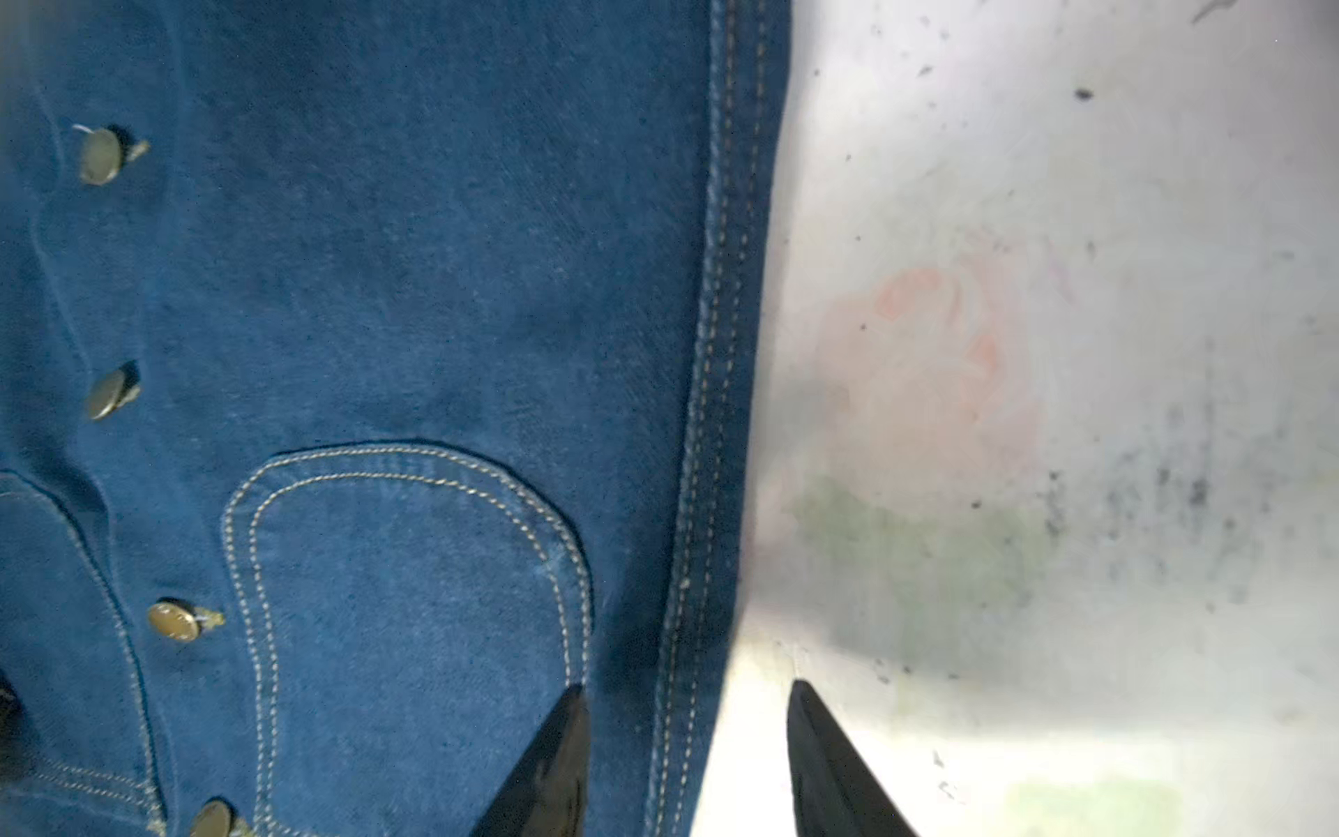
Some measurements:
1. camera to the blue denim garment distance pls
roughly 11.3 centimetres
